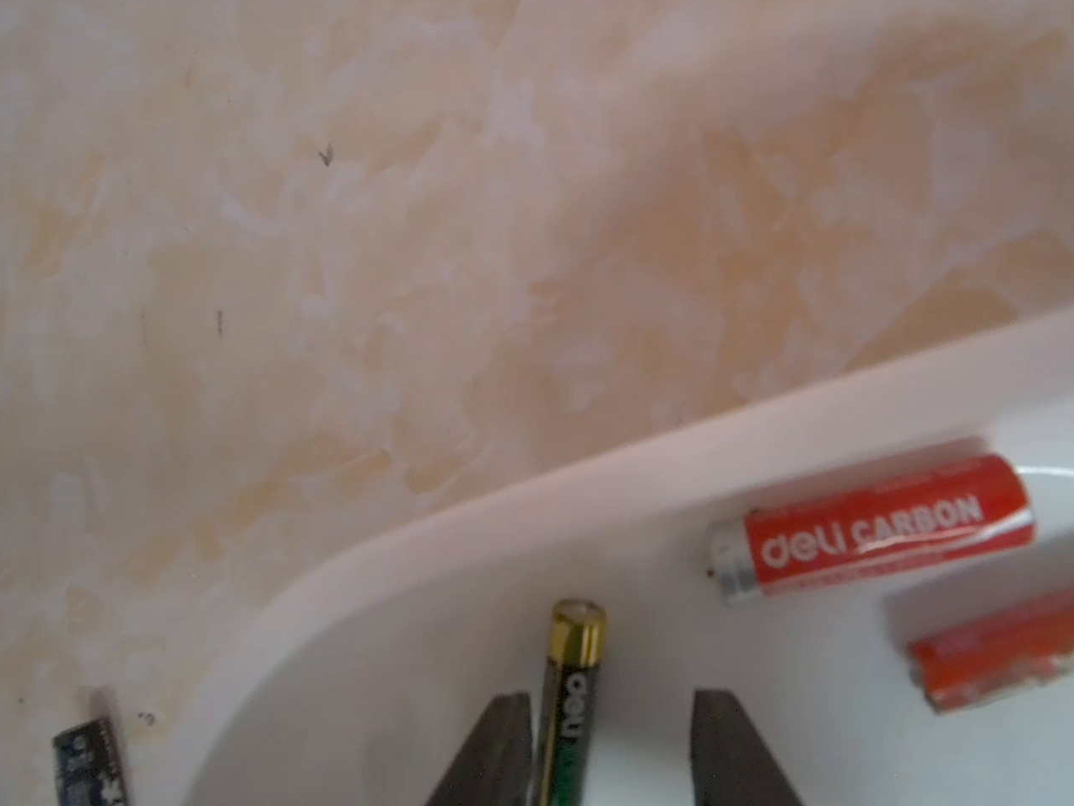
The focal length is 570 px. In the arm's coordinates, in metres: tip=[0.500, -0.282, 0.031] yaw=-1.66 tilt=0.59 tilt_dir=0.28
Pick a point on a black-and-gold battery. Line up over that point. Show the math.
Black-and-gold battery: pixel (569, 724)
Where the gripper would land: (629, 679)
Gap right in the image ≈ -0.010 m
Gap up in the image ≈ -0.005 m
Image right, in the arm's axes = (cos(yaw), sin(yaw)) = (cos(-1.66), sin(-1.66)) = (-0.089, -0.996)
Image up, in the arm's axes = (-sin(yaw), cos(yaw)) = (0.996, -0.089)
Move = gap right * image right + gap up * image up = -0.010 * (-0.089, -0.996) + (-0.005) * (0.996, -0.089) = (-0.004, 0.010) m
New position = tip + move = (0.500, -0.282) + (-0.004, 0.010) = (0.496, -0.272) m
Distance to move = sqrt((-0.004)^2 + 0.010^2) = 0.011 m
Already lined up (within 0.02 m)? 0.011 < 0.02, so yes
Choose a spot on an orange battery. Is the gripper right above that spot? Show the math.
Orange battery: pixel (1068, 632)
Where the gripper would land: (629, 679)
Gap right in the image ≈ 0.072 m
Gap up in the image ≈ 0.015 m
Image right, in the arm's axes = (cos(yaw), sin(yaw)) = (cos(-1.66), sin(-1.66)) = (-0.089, -0.996)
Image up, in the arm's axes = (-sin(yaw), cos(yaw)) = (0.996, -0.089)
Move = gap right * image right + gap up * image up = 0.072 * (-0.089, -0.996) + 0.015 * (0.996, -0.089) = (0.009, -0.073) m
New position = tip + move = (0.500, -0.282) + (0.009, -0.073) = (0.509, -0.355) m
Distance to move = sqrt(0.009^2 + (-0.073)^2) = 0.074 m
Lined up (within 0.02 m)? 0.074 >= 0.02, so no
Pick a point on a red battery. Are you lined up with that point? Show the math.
Red battery: pixel (873, 529)
Where the gripper would land: (629, 679)
Gap right in the image ≈ 0.044 m
Gap up in the image ≈ 0.030 m
Image right, in the arm's axes = (cos(yaw), sin(yaw)) = (cos(-1.66), sin(-1.66)) = (-0.089, -0.996)
Image up, in the arm's axes = (-sin(yaw), cos(yaw)) = (0.996, -0.089)
Move = gap right * image right + gap up * image up = 0.044 * (-0.089, -0.996) + 0.030 * (0.996, -0.089) = (0.026, -0.046) m
New position = tip + move = (0.500, -0.282) + (0.026, -0.046) = (0.526, -0.328) m
Distance to move = sqrt(0.026^2 + (-0.046)^2) = 0.053 m
Lined up (within 0.02 m)? 0.053 >= 0.02, so no
